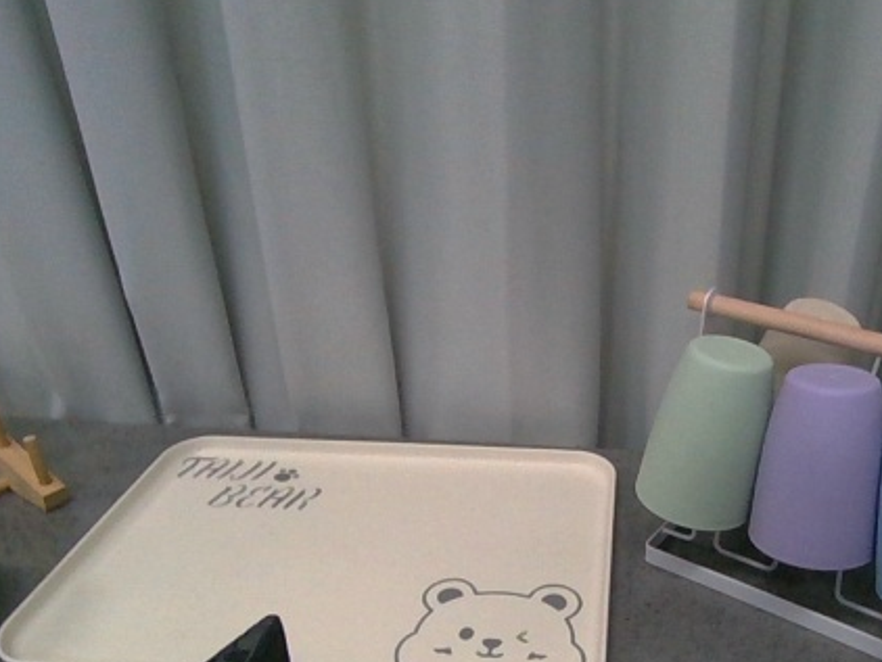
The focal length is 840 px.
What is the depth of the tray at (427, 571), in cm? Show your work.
Actual size: about 38.3 cm
Edge pixels: (71, 550), (609, 582)
Apparent size = sqrt((609 - 71)^2 + (582 - 550)^2) = 539 px
Depth = focal length * actual size / apparent size = 840 * 38.3 / 539 = 59.7 cm
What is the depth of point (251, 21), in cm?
56.5
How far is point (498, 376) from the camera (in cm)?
69.9
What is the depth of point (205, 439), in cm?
72.2
